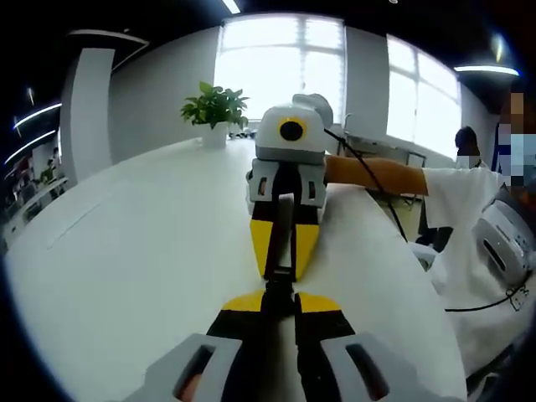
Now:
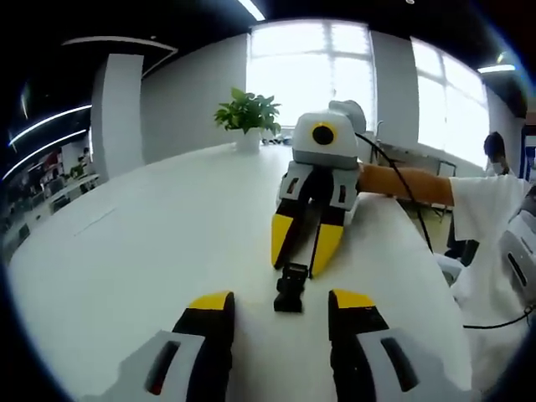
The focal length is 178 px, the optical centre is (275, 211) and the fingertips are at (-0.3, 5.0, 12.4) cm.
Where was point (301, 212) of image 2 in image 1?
[274, 213]
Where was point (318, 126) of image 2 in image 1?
[286, 121]
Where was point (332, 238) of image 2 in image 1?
[308, 238]
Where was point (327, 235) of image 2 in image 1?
[304, 236]
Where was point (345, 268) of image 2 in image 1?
[322, 269]
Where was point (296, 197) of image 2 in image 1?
[270, 198]
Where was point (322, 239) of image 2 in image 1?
[299, 241]
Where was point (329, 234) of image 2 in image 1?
[305, 235]
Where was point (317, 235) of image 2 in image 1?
[294, 237]
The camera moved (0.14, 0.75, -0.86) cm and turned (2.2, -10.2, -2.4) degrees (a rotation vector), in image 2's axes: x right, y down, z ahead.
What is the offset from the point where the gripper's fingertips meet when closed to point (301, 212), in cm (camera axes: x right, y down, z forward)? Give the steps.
Same point in image 1: (274, 213)
Lens distortion: small
Corrected for the turn = (274, 213) rotated by (-2.2, 10.2, 2.4) degrees = (306, 221)
Disparity in y = 221 - 212 = 9 px, too small to triangulate
Depth by eye ~ 18.4 cm
Right of the camera = (x - centre x) * depth / focal length = (301 - 275) * 18.4 / 178 = 2.7 cm
Down from the camera = (y - centre y) * depth / focal length = (212 - 211) * 18.4 / 178 = 0.1 cm
Offset = (right, down, depth) - fingertips = (2.7, 0.1, 18.4) - (-0.3, 5.0, 12.4) = (3.0, -4.9, 6.0) cm
Between the fingers? no
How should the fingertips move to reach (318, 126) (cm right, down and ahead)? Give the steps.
Same point in image 1: (286, 121)
Lens distortion: small
Corrected for the turn = (286, 121) rotated by (-2.2, 10.2, 2.4) degrees = (322, 128)
Disparity in x = 322 - 318 = 4 px, too small to triangulate
Depth by eye ~ 16.3 cm
Right of the camera ~ 4.4 cm
Down from the camera ~ -8.7 cm
Offset = (right, down, depth) - fingertips = (4.4, -8.7, 16.3) - (-0.3, 5.0, 12.4) = (4.7, -13.7, 3.9) cm
Between the fingers? no
